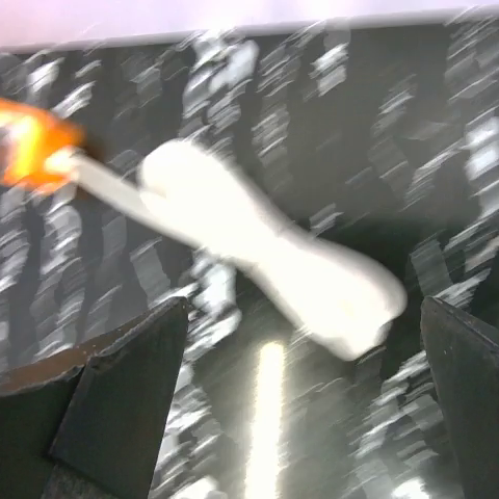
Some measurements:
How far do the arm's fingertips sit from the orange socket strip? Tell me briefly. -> Looks like 0.261 m.
